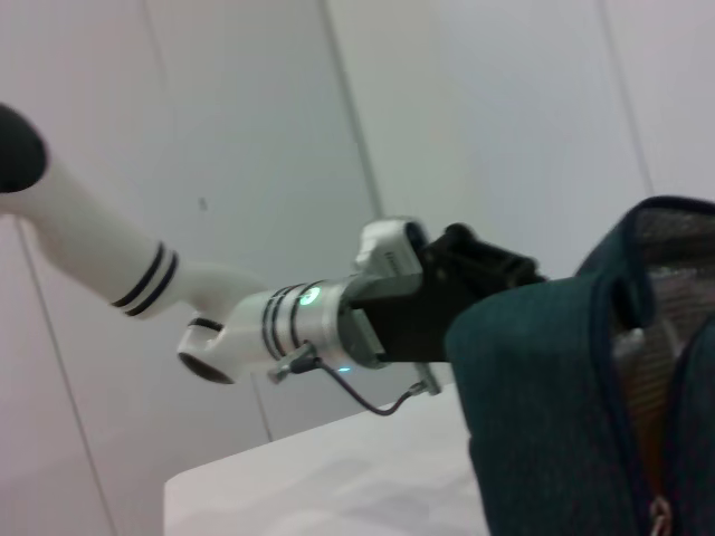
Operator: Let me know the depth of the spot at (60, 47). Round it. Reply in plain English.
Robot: Maybe 1.4 m.
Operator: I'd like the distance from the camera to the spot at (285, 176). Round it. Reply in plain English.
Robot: It's about 1.5 m away.
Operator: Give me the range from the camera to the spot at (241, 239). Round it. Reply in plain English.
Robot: That's 1.5 m.
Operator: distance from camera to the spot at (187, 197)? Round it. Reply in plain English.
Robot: About 1.5 m.
